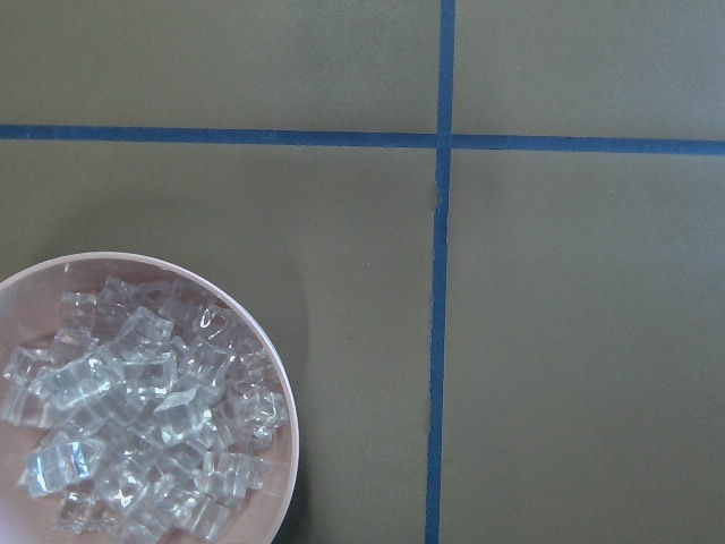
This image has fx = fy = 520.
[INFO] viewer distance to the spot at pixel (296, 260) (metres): 0.37
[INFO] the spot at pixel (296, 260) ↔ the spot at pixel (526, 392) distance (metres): 0.19
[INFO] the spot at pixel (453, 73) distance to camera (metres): 0.36
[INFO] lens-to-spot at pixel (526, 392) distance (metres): 0.37
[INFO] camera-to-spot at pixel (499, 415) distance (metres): 0.37
